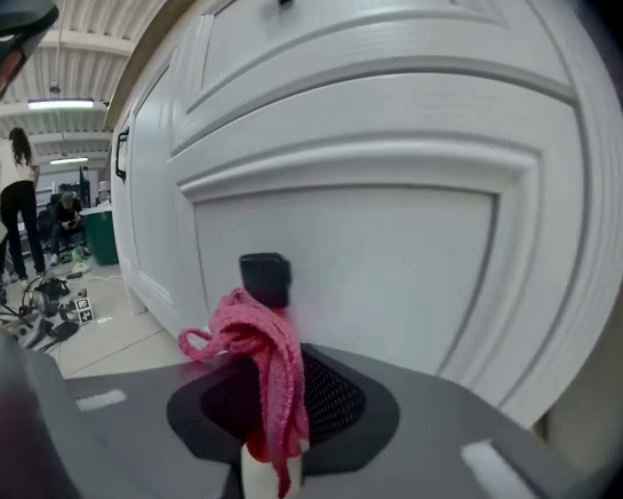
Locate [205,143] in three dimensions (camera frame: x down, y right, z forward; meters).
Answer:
(-0.084, -0.080, 0.108)

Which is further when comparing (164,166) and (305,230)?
(164,166)

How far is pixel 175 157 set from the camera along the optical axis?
0.443ft

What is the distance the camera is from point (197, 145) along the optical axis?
11.4cm

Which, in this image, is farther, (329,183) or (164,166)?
(164,166)

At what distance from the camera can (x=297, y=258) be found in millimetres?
91

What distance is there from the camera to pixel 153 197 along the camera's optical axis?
0.18 metres

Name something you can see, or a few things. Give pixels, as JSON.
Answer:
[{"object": "cloth", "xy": [266, 353]}]

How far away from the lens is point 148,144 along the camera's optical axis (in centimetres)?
17.3

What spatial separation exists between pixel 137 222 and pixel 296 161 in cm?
35.6

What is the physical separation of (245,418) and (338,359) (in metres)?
0.06

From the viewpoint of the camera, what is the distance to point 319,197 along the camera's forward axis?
0.08 m

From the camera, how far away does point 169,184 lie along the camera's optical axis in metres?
0.15

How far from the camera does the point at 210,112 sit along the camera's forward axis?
10.2 centimetres

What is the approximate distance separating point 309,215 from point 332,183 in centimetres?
1.9

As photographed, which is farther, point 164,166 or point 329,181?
point 164,166

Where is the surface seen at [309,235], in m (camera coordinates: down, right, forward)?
(-0.007, -0.001, 0.086)

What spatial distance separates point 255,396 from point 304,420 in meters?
0.04
